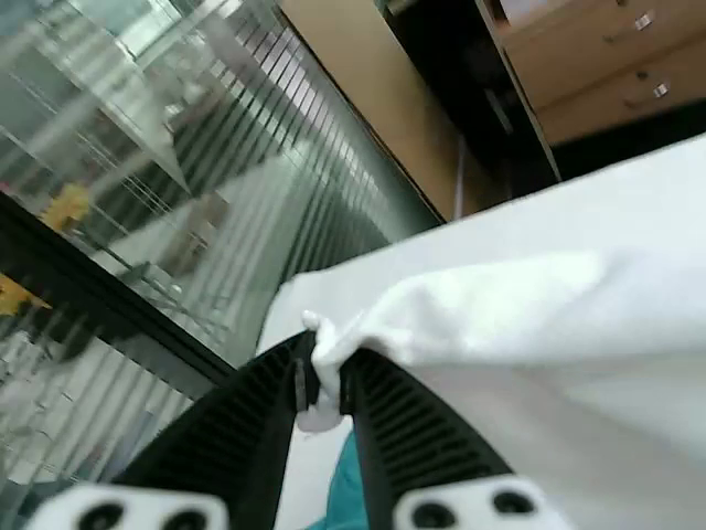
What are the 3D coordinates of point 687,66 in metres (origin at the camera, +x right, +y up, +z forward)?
(0.851, 0.470, 1.228)

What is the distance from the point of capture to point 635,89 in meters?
1.31

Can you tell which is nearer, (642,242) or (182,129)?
(642,242)

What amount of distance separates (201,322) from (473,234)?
1.425 ft

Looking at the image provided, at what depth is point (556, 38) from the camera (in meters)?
1.27

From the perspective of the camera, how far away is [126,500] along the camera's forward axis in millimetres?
72

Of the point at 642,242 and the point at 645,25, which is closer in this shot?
the point at 642,242

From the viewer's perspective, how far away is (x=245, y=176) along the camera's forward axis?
3.034 feet

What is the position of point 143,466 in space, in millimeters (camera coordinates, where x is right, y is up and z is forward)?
(-32, -34, 82)

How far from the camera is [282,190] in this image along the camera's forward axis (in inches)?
39.14

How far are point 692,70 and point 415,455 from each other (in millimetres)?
1509

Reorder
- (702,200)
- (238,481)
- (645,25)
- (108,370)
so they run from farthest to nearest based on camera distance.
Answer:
(645,25) > (108,370) > (702,200) > (238,481)

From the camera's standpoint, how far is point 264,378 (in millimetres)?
110

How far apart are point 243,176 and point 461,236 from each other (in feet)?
1.58

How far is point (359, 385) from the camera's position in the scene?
0.359 feet

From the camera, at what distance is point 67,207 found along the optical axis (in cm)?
66.7

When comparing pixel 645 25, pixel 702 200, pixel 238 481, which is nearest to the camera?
pixel 238 481

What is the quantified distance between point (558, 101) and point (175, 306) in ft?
3.88

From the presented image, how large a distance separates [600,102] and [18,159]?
53.54 inches

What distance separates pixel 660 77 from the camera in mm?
1268

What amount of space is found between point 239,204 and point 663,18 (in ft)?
3.53

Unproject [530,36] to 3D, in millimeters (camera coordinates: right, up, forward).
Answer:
(480, 564, 1284)

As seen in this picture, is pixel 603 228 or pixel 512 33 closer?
pixel 603 228
